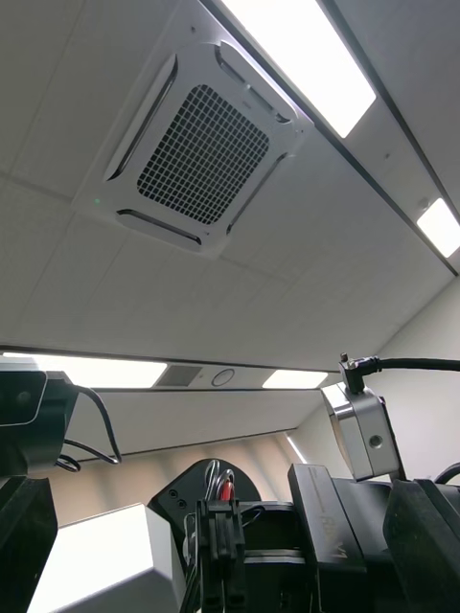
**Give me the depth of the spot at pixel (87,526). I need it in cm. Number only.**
26.2

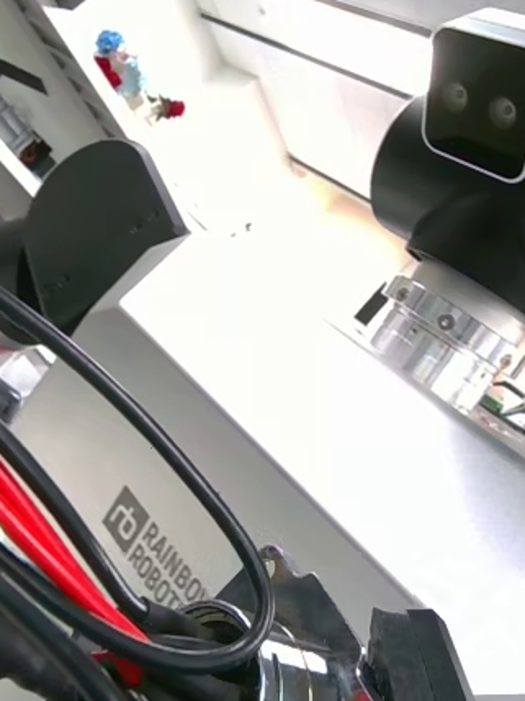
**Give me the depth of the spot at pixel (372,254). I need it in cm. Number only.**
331.1

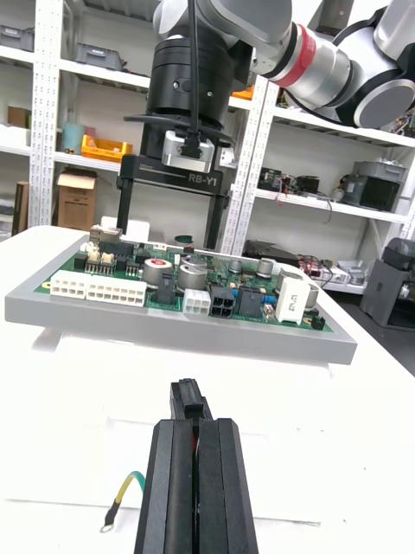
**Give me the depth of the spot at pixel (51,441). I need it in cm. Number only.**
27.1

